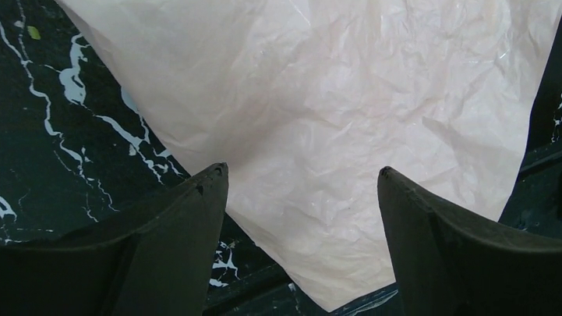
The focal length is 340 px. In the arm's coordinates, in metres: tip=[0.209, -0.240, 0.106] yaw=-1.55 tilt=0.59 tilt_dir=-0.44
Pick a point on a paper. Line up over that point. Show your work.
Paper: at (318, 62)
Where the gripper would land: (277, 134)
Offset right in the image ≈ 0.024 m
Offset up in the image ≈ 0.041 m
Image right, in the arm's axes = (cos(yaw), sin(yaw)) = (cos(-1.55), sin(-1.55)) = (0.021, -1.000)
Image up, in the arm's axes = (-sin(yaw), cos(yaw)) = (1.000, 0.021)
Move = offset right × image right + offset up × image up = 0.024 × (0.021, -1.000) + 0.041 × (1.000, 0.021) = (0.042, -0.023) m
Goal = tip + move = (0.209, -0.240) + (0.042, -0.023) = (0.251, -0.263) m
Distance to move = √(0.042² + (-0.023)²) = 0.048 m
Lined up before the move (within 0.02 m)? 0.048 ≥ 0.02, so no
